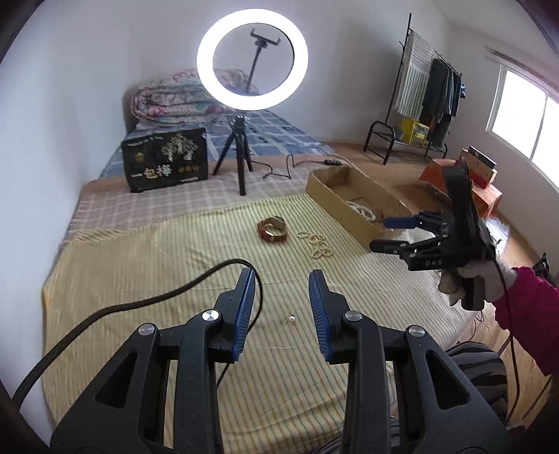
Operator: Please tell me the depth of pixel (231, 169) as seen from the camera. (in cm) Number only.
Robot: 62.8
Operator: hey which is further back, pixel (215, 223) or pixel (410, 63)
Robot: pixel (410, 63)
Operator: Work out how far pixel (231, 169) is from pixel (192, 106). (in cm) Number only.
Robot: 68.9
